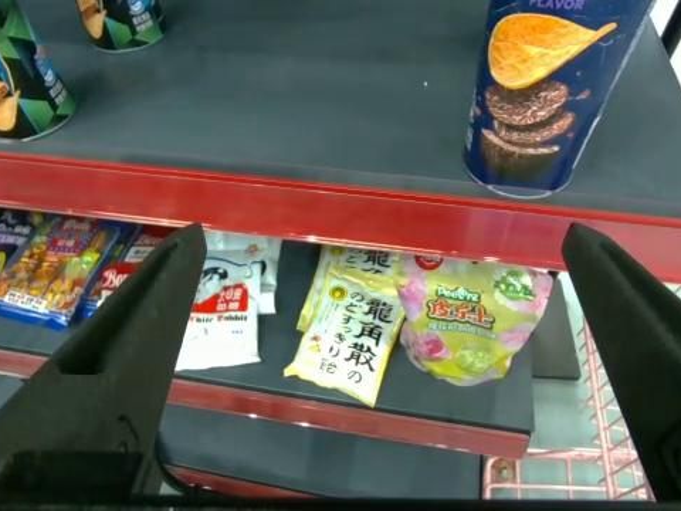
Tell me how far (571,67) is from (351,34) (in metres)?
0.237

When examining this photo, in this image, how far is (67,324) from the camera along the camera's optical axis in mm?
693

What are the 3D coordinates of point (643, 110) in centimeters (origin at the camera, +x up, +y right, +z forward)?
(9.5, 19.8, 29.8)

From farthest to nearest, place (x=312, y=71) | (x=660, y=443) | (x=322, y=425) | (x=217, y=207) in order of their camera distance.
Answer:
(x=322, y=425) > (x=312, y=71) > (x=217, y=207) > (x=660, y=443)

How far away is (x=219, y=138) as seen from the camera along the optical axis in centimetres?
30.0

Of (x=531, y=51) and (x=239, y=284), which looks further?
(x=239, y=284)

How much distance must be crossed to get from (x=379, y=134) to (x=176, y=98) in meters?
0.153

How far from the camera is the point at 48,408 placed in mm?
71

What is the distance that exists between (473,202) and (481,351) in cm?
34.0

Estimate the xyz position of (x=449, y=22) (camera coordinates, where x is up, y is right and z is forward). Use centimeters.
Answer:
(20.1, 9.4, 39.7)

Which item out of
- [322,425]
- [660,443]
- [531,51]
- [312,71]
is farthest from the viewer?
[322,425]

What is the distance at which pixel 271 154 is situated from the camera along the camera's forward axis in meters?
0.285

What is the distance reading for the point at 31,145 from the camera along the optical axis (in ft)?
1.004

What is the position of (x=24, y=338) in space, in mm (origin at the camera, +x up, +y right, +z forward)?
(-124, -471, 695)

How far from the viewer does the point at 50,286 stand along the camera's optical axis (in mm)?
723

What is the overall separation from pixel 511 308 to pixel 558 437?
1.839ft

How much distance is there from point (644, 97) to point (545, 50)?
164 millimetres

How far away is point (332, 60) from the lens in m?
0.364

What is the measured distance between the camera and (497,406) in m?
0.587

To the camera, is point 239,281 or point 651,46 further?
point 239,281

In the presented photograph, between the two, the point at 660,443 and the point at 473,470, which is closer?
the point at 660,443

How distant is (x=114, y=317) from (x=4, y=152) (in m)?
0.281

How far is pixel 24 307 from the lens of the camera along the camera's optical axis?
705mm
